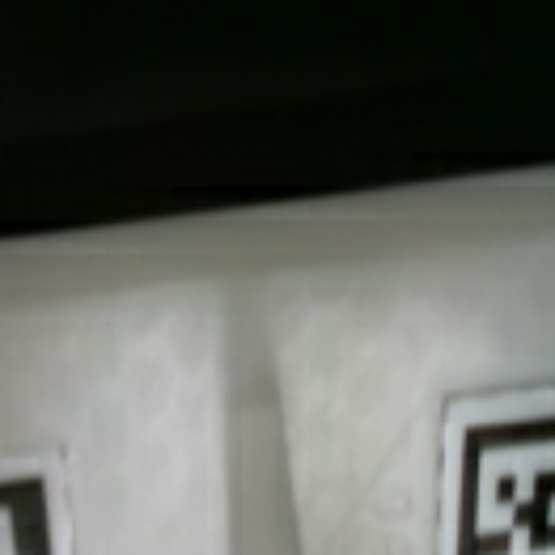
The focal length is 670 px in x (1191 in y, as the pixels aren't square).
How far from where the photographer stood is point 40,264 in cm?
8.5

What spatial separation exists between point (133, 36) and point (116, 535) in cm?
3.7

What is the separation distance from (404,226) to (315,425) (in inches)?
0.73

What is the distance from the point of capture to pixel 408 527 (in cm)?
9.4

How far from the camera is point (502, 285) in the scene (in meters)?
0.087

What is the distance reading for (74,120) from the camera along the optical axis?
8.7 cm

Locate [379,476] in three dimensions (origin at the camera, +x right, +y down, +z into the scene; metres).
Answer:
(0.013, 0.015, 0.092)

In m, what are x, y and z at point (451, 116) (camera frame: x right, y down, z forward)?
(0.024, -0.012, 0.094)

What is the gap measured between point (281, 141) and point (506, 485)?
4.0 centimetres

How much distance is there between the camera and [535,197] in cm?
9.2

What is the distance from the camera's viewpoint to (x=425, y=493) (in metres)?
0.093

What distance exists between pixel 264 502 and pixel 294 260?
0.018 meters

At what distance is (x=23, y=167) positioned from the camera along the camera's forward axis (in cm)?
8.8

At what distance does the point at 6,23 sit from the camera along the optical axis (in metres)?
0.083

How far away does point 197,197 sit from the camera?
0.302 feet

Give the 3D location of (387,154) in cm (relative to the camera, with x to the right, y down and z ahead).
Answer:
(1.5, -1.0, 9.5)

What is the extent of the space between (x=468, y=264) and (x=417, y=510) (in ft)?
0.068
